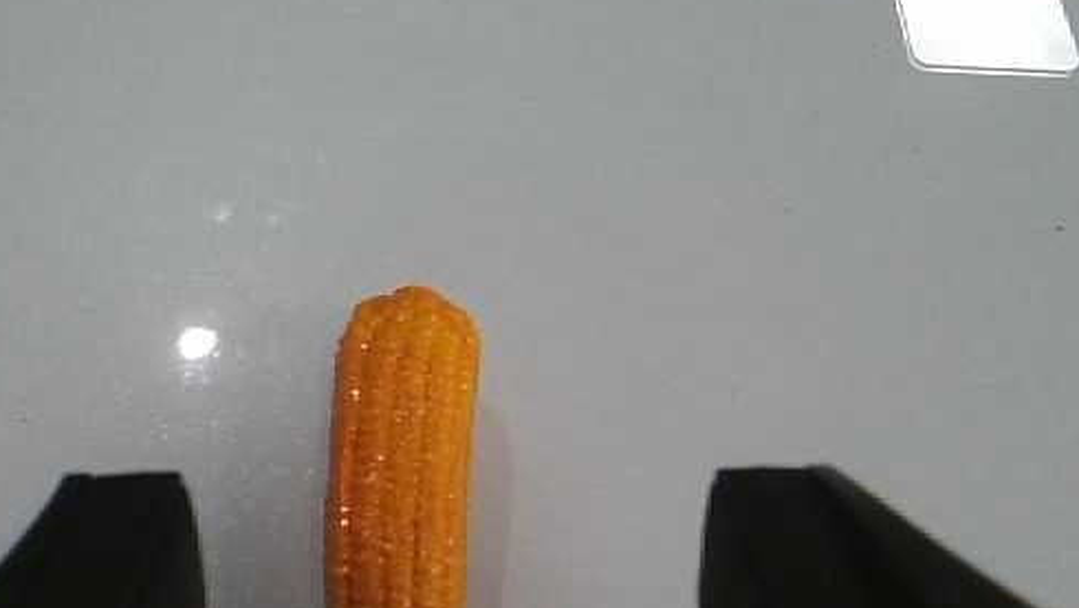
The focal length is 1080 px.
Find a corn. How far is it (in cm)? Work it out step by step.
Position in the image: (410, 353)
Edges: (326, 517), (464, 525)
Size in the image = sqrt((464 - 326)^2 + (525 - 517)^2) = 138 px
Real size ≈ 3.9 cm
Distance = focal length * real size / size in the image = 1080 * 3.9 / 138 = 30.5 cm
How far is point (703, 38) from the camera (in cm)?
46.7
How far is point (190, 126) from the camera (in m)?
0.440
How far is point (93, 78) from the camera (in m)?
0.456
